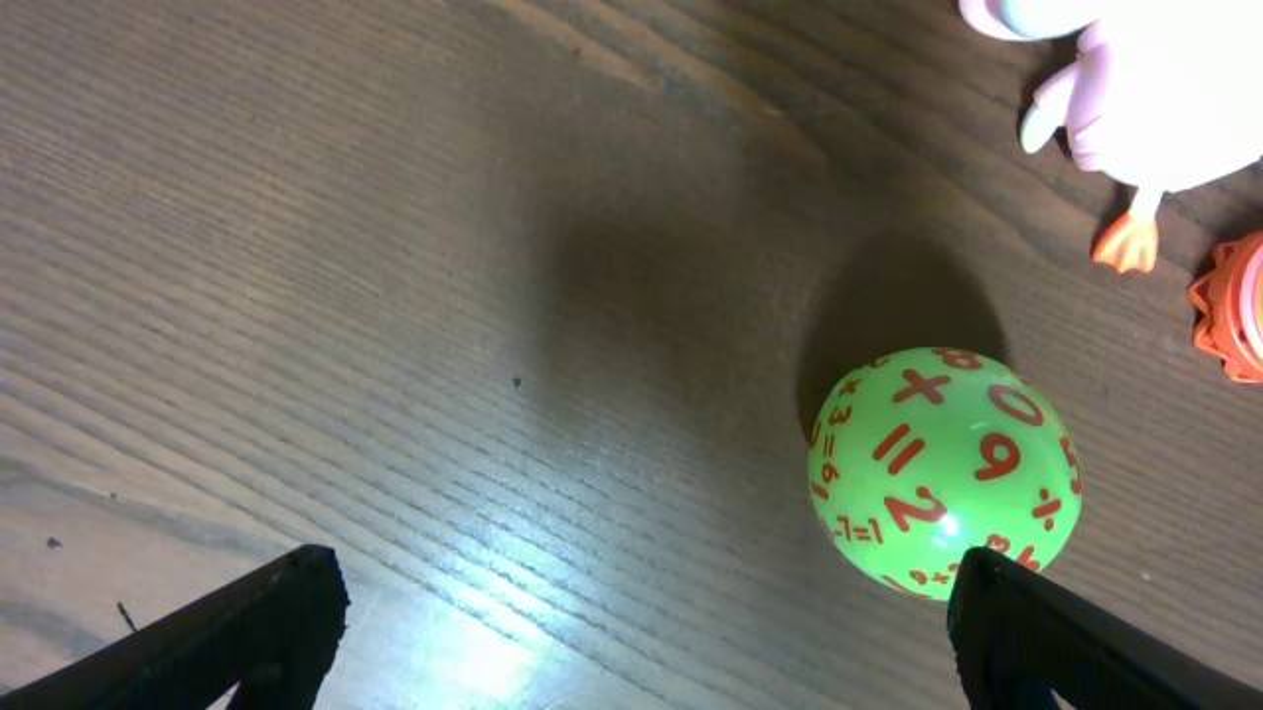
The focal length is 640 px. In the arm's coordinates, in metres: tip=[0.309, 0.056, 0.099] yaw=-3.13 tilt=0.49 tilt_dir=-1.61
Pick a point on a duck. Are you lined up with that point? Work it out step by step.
Duck: at (1155, 97)
Spot straight below the gripper: (623, 471)
Error right in the image ≈ 0.144 m
Error up in the image ≈ 0.108 m
Image right, in the arm's axes = (cos(yaw), sin(yaw)) = (cos(-3.13), sin(-3.13)) = (-1.000, -0.012)
Image up, in the arm's axes = (-sin(yaw), cos(yaw)) = (0.012, -1.000)
Move = error right × image right + error up × image up = 0.144 × (-1.000, -0.012) + 0.108 × (0.012, -1.000) = (-0.143, -0.110) m
Target = tip + move = (0.309, 0.056) + (-0.143, -0.110) = (0.166, -0.054) m
Distance to move = √((-0.143)² + (-0.110)²) = 0.180 m
Lined up (within 0.02 m)? 0.180 ≥ 0.02, so no
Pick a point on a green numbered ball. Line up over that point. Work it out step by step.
Green numbered ball: at (944, 476)
Spot straight below the gripper: (623, 471)
Error right in the image ≈ 0.072 m
Error up in the image ≈ 0.009 m
Image right, in the arm's axes = (cos(yaw), sin(yaw)) = (cos(-3.13), sin(-3.13)) = (-1.000, -0.012)
Image up, in the arm's axes = (-sin(yaw), cos(yaw)) = (0.012, -1.000)
Move = error right × image right + error up × image up = 0.072 × (-1.000, -0.012) + 0.009 × (0.012, -1.000) = (-0.072, -0.010) m
Target = tip + move = (0.309, 0.056) + (-0.072, -0.010) = (0.237, 0.046) m
Distance to move = √((-0.072)² + (-0.010)²) = 0.073 m
Already lined up (within 0.02 m)? 0.073 ≥ 0.02, so no
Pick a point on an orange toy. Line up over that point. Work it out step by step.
Orange toy: at (1226, 294)
Spot straight below the gripper: (623, 471)
Error right in the image ≈ 0.185 m
Error up in the image ≈ 0.058 m
Image right, in the arm's axes = (cos(yaw), sin(yaw)) = (cos(-3.13), sin(-3.13)) = (-1.000, -0.012)
Image up, in the arm's axes = (-sin(yaw), cos(yaw)) = (0.012, -1.000)
Move = error right × image right + error up × image up = 0.185 × (-1.000, -0.012) + 0.058 × (0.012, -1.000) = (-0.184, -0.060) m
Target = tip + move = (0.309, 0.056) + (-0.184, -0.060) = (0.125, -0.004) m
Distance to move = √((-0.184)² + (-0.060)²) = 0.194 m
Already lined up (within 0.02 m)? 0.194 ≥ 0.02, so no
